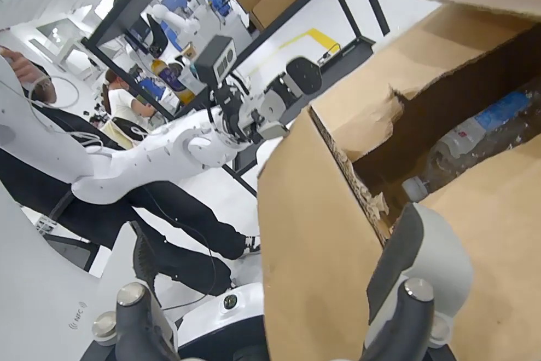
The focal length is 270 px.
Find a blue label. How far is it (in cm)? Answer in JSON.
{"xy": [501, 111], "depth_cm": 27.2}
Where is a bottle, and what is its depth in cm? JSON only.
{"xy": [530, 109], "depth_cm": 26.1}
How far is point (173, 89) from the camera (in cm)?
93.5
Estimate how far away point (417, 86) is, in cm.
21.3
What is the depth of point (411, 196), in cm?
30.8
